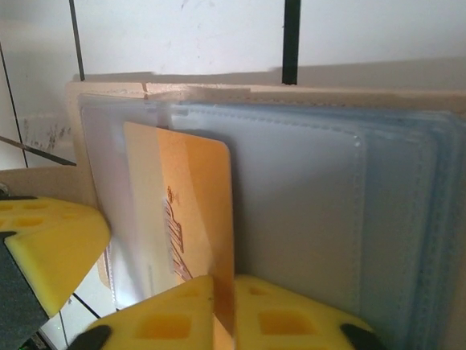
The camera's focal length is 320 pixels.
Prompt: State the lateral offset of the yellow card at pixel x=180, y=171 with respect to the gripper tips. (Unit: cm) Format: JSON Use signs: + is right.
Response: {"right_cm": -1.3}

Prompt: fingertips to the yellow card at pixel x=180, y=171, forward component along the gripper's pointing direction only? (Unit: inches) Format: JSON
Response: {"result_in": 0.6}

